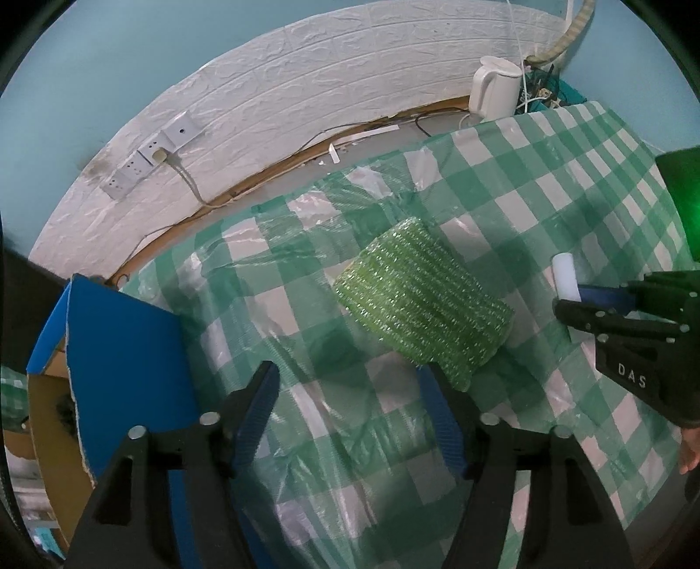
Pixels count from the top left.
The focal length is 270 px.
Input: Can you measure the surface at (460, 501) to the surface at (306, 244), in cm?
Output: 20.8 cm.
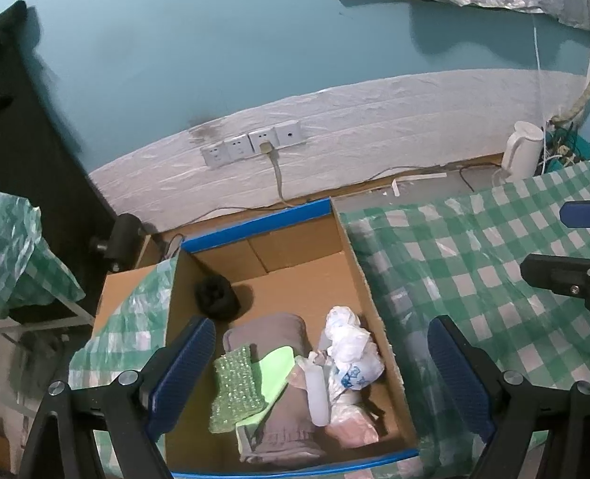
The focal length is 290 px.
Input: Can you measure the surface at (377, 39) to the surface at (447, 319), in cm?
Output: 82.6 cm.
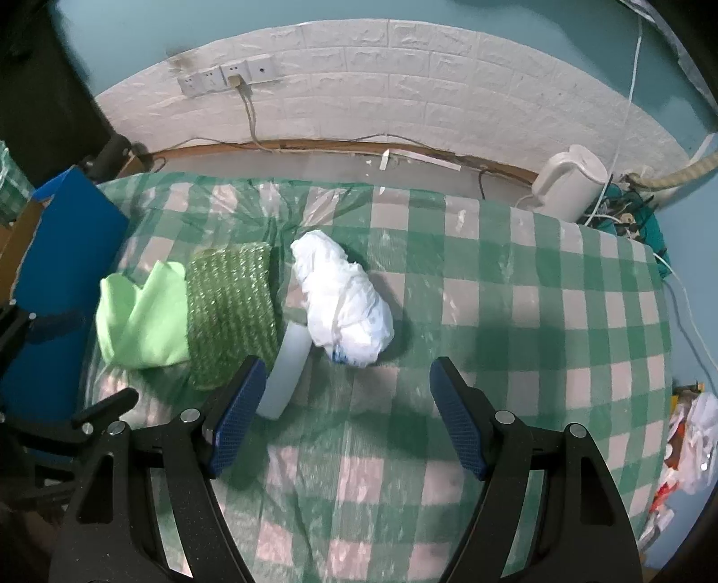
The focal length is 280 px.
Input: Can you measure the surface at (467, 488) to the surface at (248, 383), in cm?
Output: 17.2 cm.
